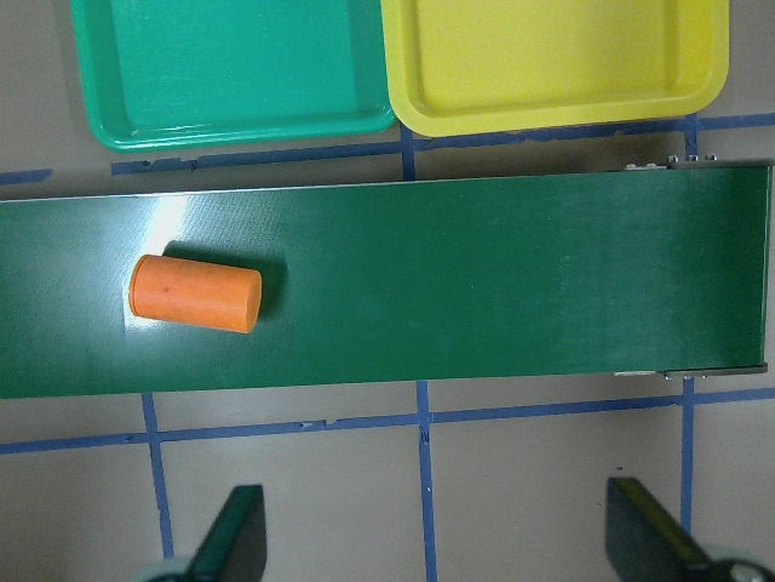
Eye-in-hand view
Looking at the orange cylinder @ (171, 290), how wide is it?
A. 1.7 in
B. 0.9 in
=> A
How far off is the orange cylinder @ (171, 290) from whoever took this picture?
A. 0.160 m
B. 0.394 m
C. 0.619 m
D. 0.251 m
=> B
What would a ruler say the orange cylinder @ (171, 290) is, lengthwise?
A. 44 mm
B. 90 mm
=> B
